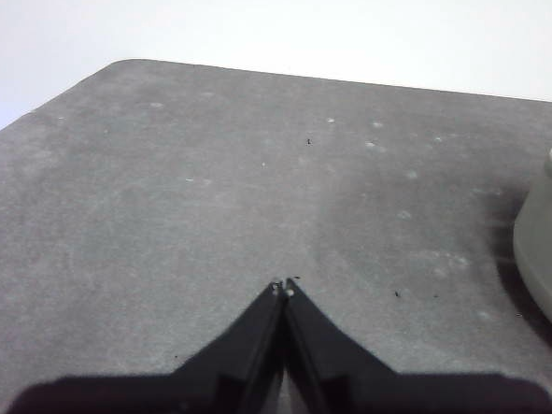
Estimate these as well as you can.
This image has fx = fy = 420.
Q1. How far does the spot at (504, 191) sit from the spot at (259, 226)? Answer in inches.
A1. 10.7 inches

Q2. depth from camera for the spot at (407, 194)
Answer in inches.
A2. 16.7 inches

Q3. the depth at the spot at (136, 63)? Answer in inches.
A3. 29.6 inches

